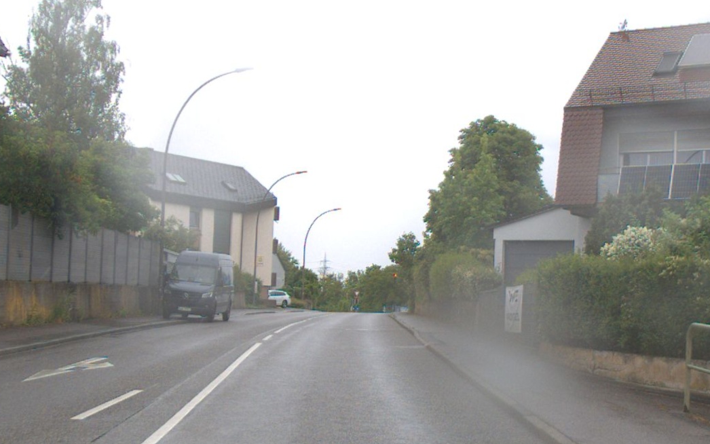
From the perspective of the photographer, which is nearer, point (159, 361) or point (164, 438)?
point (164, 438)

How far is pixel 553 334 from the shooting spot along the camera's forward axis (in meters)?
19.1

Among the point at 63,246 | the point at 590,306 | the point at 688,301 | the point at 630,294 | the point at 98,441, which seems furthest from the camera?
the point at 63,246

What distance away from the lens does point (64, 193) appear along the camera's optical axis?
93.6ft

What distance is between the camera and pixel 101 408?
43.7ft

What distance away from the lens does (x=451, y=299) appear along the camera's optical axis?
4151 centimetres

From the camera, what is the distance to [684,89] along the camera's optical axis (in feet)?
117

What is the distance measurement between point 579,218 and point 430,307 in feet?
58.2

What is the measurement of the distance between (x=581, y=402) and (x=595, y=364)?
4.01 m

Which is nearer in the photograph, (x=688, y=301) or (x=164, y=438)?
(x=164, y=438)

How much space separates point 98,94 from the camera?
50.7m

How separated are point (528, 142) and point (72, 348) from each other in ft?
155

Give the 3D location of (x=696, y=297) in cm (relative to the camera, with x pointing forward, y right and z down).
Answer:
(1448, 455, 96)

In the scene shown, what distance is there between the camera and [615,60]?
39.4m

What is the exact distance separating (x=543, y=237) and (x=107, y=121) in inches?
881

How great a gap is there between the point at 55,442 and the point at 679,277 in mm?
8531

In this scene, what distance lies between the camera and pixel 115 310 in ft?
125

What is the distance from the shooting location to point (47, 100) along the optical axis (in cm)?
5196

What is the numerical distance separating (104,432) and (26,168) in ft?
58.4

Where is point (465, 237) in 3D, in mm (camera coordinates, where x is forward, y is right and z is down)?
(47767, 4807, 681)

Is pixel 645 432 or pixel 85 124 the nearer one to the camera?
pixel 645 432

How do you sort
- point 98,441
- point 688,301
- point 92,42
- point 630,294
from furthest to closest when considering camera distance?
point 92,42 > point 630,294 > point 688,301 > point 98,441

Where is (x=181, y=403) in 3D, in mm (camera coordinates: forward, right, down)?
(13997, -2219, 2218)
